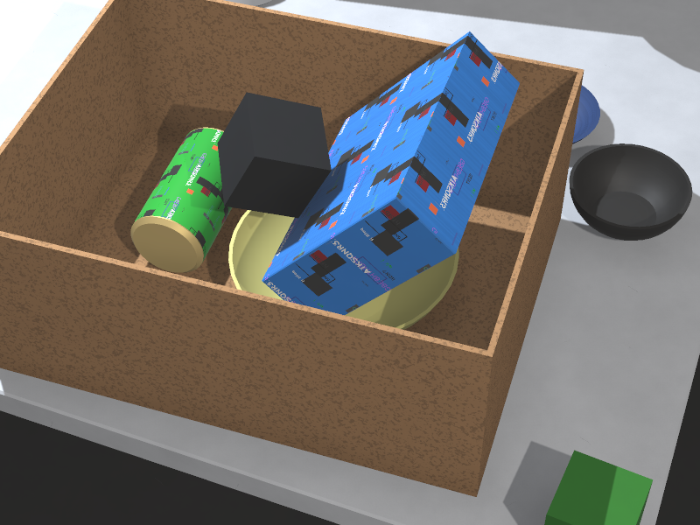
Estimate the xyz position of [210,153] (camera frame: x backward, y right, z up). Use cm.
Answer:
(-110.1, -12.0, 9.4)

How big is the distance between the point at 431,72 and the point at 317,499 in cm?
33.9

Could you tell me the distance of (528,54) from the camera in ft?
4.23

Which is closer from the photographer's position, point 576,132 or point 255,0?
point 576,132

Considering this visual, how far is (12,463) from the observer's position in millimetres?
2062

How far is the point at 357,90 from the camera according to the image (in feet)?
3.60

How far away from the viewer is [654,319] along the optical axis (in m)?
1.06

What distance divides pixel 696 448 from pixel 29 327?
137.5 centimetres

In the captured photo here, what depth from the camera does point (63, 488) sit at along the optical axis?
202.9cm

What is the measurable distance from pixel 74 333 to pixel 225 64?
0.975 ft

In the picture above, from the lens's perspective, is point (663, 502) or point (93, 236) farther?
point (663, 502)

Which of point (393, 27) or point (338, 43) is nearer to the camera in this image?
point (338, 43)

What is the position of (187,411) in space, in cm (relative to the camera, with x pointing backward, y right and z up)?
(-99.1, -12.6, -11.6)

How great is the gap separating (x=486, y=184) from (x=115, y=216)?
332 mm

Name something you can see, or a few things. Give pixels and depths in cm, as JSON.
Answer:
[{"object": "box", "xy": [398, 183], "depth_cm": 87.0}, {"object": "can", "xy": [184, 206], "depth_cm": 106.0}]

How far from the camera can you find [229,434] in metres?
0.99

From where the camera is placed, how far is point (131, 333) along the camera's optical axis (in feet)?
3.07

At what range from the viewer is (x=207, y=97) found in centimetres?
116.2
